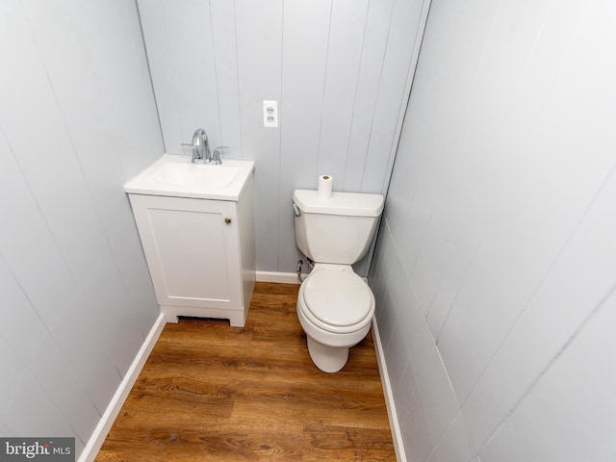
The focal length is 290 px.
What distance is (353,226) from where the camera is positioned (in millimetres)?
1565

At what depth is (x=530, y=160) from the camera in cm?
61

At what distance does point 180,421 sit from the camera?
128 cm

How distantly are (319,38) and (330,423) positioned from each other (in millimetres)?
1723

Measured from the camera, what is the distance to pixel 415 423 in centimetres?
109

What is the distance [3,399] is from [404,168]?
5.29 ft

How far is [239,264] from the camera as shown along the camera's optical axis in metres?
1.48

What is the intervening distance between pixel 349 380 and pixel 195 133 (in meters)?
1.47

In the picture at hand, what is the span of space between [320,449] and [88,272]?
45.5 inches

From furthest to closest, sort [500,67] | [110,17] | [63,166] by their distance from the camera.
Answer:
[110,17] > [63,166] > [500,67]

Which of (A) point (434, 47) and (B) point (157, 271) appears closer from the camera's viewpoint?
(A) point (434, 47)

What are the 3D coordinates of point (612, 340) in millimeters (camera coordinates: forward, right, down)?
(431, 448, 161)

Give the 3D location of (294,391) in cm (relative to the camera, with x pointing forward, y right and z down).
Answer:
(143, -7, 78)

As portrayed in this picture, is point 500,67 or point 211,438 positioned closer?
point 500,67

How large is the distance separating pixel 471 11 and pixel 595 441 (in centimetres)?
111

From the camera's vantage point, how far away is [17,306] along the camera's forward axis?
0.81 m

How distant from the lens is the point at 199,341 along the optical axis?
1.64 metres

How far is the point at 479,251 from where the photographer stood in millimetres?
760

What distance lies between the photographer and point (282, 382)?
1458mm

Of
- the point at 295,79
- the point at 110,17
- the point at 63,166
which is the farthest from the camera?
the point at 295,79

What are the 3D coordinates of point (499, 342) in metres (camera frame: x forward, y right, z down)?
(0.66, 0.43, 0.25)

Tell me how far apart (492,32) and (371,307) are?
3.53 feet

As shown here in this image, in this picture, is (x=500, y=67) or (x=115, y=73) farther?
(x=115, y=73)
